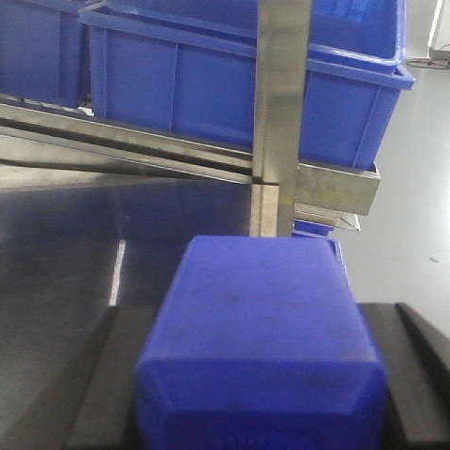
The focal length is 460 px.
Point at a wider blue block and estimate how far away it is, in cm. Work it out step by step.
Pixel: (260, 358)
Edge pixels: (146, 343), (373, 343)
Span in pixels = 373 - 146 = 227 px
Physical span: about 3.8 cm
Depth = focal length * physical span / span in pixels = 460 * 3.8 / 227 = 7.7 cm
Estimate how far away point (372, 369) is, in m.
0.072
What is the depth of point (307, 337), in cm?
7.9
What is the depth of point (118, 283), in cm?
45.5
